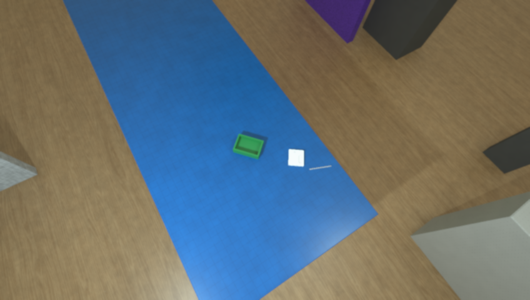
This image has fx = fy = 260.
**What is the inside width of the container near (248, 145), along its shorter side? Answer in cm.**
5.6

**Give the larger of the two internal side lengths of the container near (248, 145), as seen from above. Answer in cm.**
8.5

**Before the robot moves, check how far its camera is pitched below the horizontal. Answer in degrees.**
65

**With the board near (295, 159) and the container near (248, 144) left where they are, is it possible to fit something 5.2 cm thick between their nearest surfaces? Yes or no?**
Yes.

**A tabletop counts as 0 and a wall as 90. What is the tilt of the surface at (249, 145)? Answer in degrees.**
0

